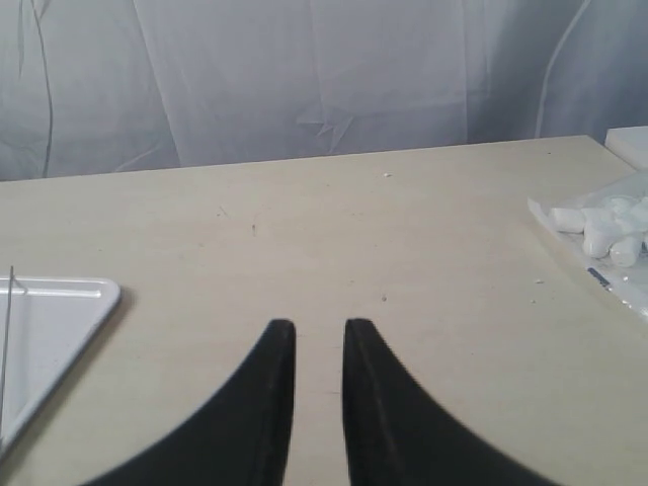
1. Estimate how far from the lens pixel (x=102, y=467) is. (Unit: centimeters)
30.7 cm
2. Which would the camera see as farther away: pixel (x=503, y=257) or pixel (x=630, y=399)?
pixel (x=503, y=257)
3. Nearer to camera: pixel (x=387, y=18), or pixel (x=613, y=272)?
pixel (x=613, y=272)
4. From the camera, how far is pixel (x=631, y=326) in centimeters?
36.8 cm
5. depth from camera for pixel (x=335, y=243)
(Unit: centimeters)
49.5 cm
6. Give me the direct distance from pixel (x=102, y=467) to pixel (x=387, y=18). (Unit: centimeters)
62.0 cm
